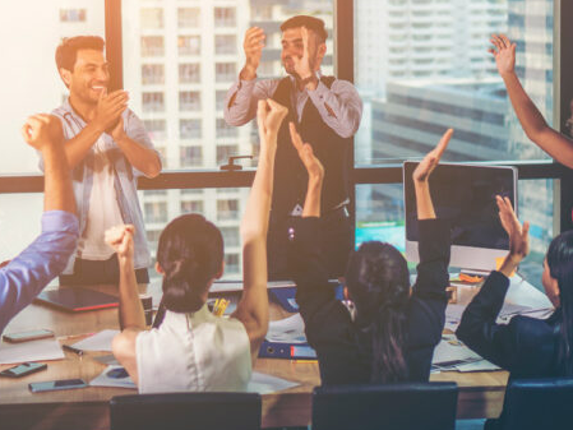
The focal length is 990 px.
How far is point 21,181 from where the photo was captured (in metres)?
5.23

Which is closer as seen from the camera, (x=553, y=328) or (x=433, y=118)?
(x=553, y=328)

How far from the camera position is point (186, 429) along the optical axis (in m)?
2.11

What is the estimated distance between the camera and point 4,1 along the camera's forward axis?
5206 millimetres

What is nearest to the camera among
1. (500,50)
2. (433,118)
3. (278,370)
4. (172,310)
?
(172,310)

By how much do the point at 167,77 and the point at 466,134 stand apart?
1698 millimetres

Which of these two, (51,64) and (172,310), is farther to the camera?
(51,64)

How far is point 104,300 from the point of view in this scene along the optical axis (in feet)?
11.7

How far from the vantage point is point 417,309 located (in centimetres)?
248

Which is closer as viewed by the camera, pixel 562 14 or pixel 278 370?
pixel 278 370

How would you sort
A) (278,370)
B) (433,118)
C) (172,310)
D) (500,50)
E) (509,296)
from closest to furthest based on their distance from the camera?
(172,310), (278,370), (509,296), (500,50), (433,118)

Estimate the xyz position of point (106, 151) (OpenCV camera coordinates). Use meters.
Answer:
(-0.77, -0.27, 4.21)

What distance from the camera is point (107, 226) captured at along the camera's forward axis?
417cm

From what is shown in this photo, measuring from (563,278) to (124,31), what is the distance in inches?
132

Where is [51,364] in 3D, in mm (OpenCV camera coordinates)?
(-684, 435, 2859)

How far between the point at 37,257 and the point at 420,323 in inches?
37.5

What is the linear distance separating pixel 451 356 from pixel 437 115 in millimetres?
2869

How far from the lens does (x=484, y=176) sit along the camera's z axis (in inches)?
149

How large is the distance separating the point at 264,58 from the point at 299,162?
1.03 metres

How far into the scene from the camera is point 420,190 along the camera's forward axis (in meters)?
2.85

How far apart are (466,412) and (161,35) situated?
327cm

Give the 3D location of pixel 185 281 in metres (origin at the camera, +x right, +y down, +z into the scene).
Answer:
(-0.24, 0.16, 2.35)

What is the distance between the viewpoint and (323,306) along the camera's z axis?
2.50 m
